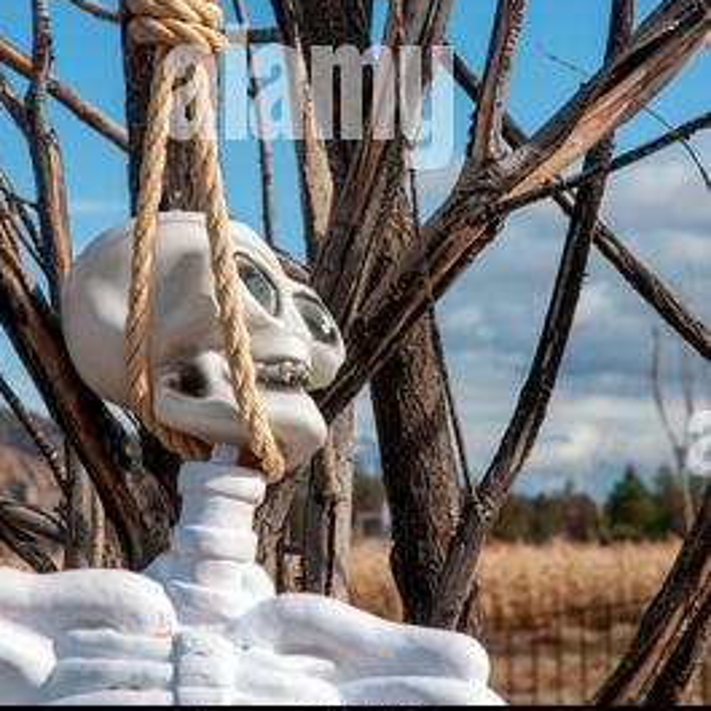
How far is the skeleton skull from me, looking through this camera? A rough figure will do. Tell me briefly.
About 2.1 metres.

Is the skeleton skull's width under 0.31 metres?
Yes

